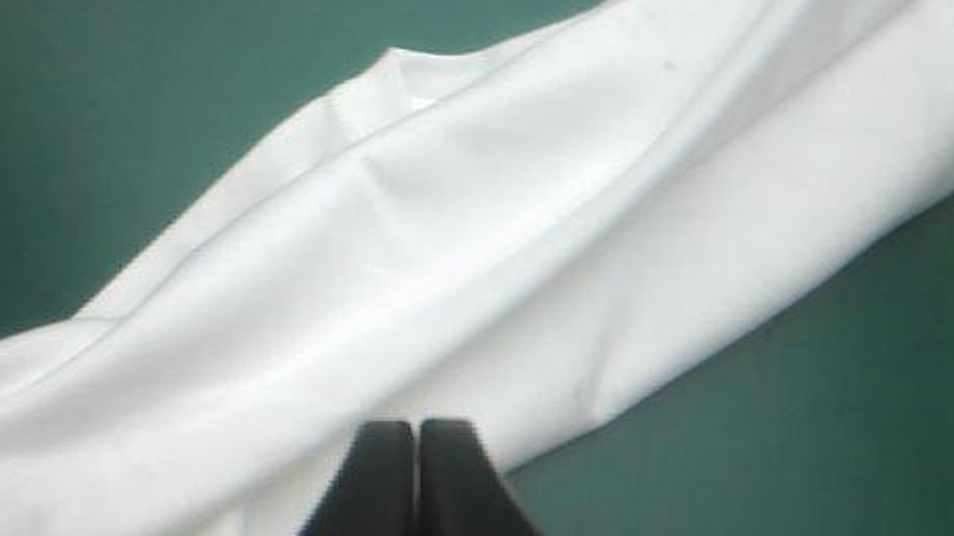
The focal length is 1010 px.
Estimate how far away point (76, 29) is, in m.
0.338
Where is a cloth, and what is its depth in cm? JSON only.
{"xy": [507, 235], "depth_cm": 30.0}
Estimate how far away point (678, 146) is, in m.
0.304
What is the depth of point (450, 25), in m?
0.343
